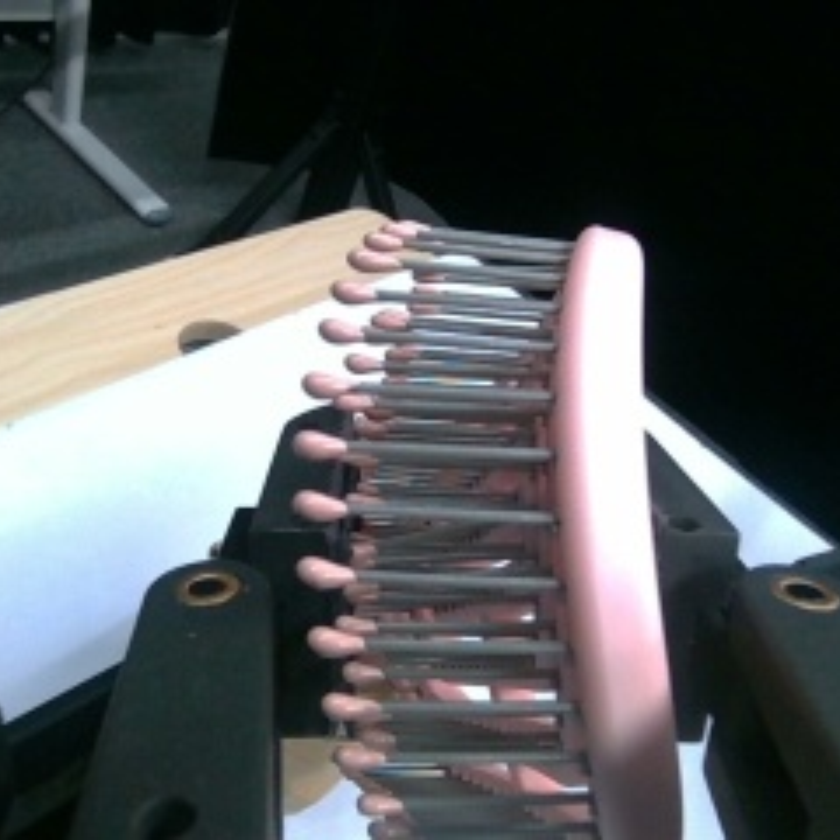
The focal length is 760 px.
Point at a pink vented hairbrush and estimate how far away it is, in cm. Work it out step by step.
Location: (498, 638)
Edges: (353, 541), (650, 521)
Apparent size = √((650 - 353)² + (541 - 521)²) = 298 px
True size ≈ 3.1 cm
Depth = focal length × true size / apparent size = 760 × 3.1 / 298 = 7.9 cm
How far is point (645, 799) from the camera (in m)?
0.068
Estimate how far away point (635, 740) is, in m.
0.068
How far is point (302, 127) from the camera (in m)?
1.623
